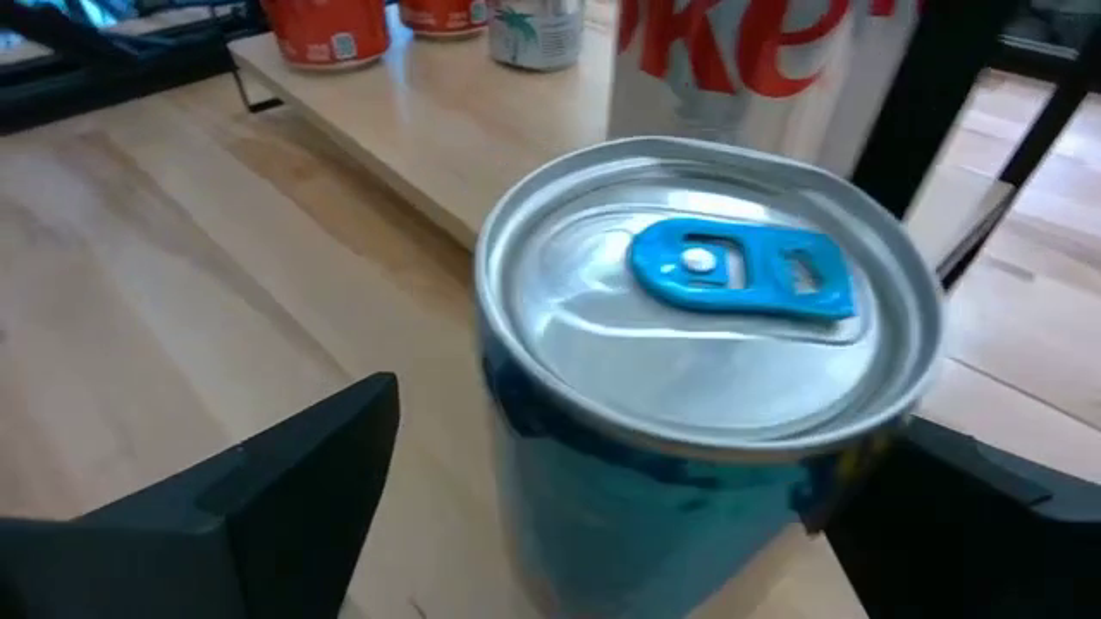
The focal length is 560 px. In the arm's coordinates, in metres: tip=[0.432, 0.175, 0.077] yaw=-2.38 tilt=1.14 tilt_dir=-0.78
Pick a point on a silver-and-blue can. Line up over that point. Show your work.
Silver-and-blue can: at (735, 301)
Where the gripper would land: (602, 405)
Error right in the picture ≈ 0.014 m
Error up in the picture ≈ -0.014 m (measured parallel to the ground, though from here the point appears above the landing spot)
Picture right, in the arm's axes = (cos(yaw), sin(yaw)) = (cos(-2.38), sin(-2.38)) = (-0.724, -0.690)
Picture up, in the arm's axes = (-sin(yaw), cos(yaw)) = (0.690, -0.724)
Move = error right × picture right + error up × picture up = 0.014 × (-0.724, -0.690) + (-0.014) × (0.690, -0.724) = (-0.020, 0.000) m
New position = tip + move = (0.432, 0.175) + (-0.020, 0.000) = (0.412, 0.175) m
Length of the move = √((-0.020)² + 0.000²) = 0.02000 m
Lined up before moving (within 0.02 m)? 0.02000 ≥ 0.02, so no
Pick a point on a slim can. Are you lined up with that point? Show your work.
Slim can: at (331, 31)
Where the gripper would land: (602, 405)
Error right in the picture ≈ -0.130 m
Error up in the picture ≈ 0.252 m
Picture right, in the arm's axes = (cos(yaw), sin(yaw)) = (cos(-2.38), sin(-2.38)) = (-0.724, -0.690)
Picture up, in the arm's axes = (-sin(yaw), cos(yaw)) = (0.690, -0.724)
Move = error right × picture right + error up × picture up = -0.130 × (-0.724, -0.690) + 0.252 × (0.690, -0.724) = (0.268, -0.093) m
New position = tip + move = (0.432, 0.175) + (0.268, -0.093) = (0.700, 0.082) m
Length of the move = √(0.268² + (-0.093)²) = 0.284 m
Lined up (within 0.02 m)? 0.284 ≥ 0.02, so no
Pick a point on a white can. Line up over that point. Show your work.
White can: at (537, 26)
Where the gripper would land: (602, 405)
Error right in the picture ≈ -0.020 m
Error up in the picture ≈ 0.259 m
Picture right, in the arm's axes = (cos(yaw), sin(yaw)) = (cos(-2.38), sin(-2.38)) = (-0.724, -0.690)
Picture up, in the arm's axes = (-sin(yaw), cos(yaw)) = (0.690, -0.724)
Move = error right × picture right + error up × picture up = -0.020 × (-0.724, -0.690) + 0.259 × (0.690, -0.724) = (0.193, -0.174) m
New position = tip + move = (0.432, 0.175) + (0.193, -0.174) = (0.625, 0.001) m
Length of the move = √(0.193² + (-0.174)²) = 0.260 m
Lined up before moving (within 0.02 m)? 0.260 ≥ 0.02, so no
